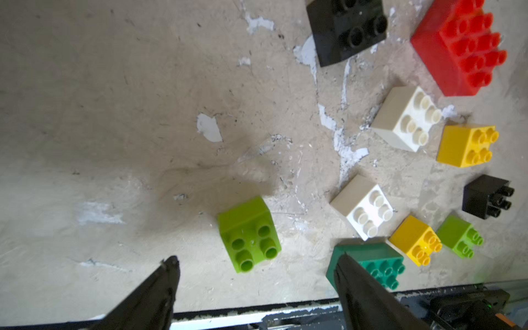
Along the approach direction, how far must the gripper still advance to reach the lime brick located at (248, 233)?

1.7 centimetres

Report the lime brick located at (248, 233)'s offset above or below the gripper's aim line in the tool frame.

up 0.4 centimetres

The lime brick located at (248, 233) sideways from the fingers: how far?

left 0.8 centimetres

